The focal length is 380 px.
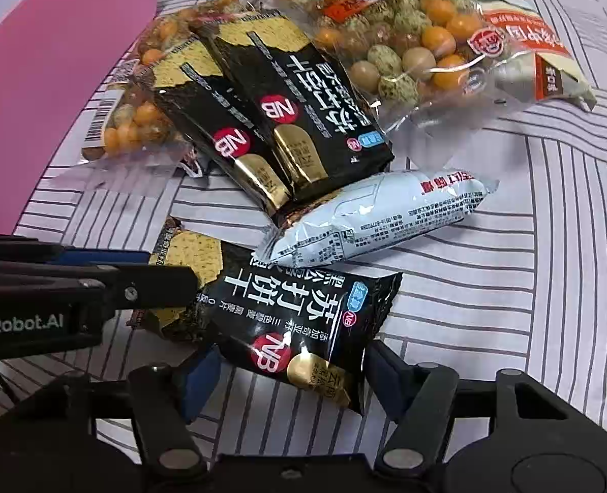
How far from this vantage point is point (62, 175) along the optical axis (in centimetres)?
22.5

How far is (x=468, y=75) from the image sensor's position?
0.15 m

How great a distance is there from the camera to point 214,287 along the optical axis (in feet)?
0.53

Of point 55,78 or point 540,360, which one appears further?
point 55,78

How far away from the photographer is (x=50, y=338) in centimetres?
7.9

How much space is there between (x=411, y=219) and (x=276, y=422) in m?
0.10

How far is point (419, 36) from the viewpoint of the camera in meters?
0.15

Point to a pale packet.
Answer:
[535, 49]

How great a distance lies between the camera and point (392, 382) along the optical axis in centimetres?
10.2

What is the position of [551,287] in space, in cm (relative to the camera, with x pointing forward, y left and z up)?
(15.3, -11.9, -1.8)

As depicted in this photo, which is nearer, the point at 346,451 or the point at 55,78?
the point at 346,451

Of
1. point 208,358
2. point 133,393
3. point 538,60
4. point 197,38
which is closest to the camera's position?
point 133,393

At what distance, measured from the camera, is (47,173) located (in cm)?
22.9

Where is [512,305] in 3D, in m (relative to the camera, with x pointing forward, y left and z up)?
(0.153, -0.095, -0.026)

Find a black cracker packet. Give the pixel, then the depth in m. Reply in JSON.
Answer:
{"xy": [296, 308], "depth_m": 0.152}

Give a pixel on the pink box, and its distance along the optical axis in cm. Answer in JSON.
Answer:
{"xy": [16, 90], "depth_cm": 18.3}

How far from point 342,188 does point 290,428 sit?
10.3 cm

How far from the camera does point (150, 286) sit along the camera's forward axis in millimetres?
118

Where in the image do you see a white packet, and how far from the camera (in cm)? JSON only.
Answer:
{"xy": [377, 222], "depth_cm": 14.6}

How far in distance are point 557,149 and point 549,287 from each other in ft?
0.28

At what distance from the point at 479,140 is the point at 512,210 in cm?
4.5
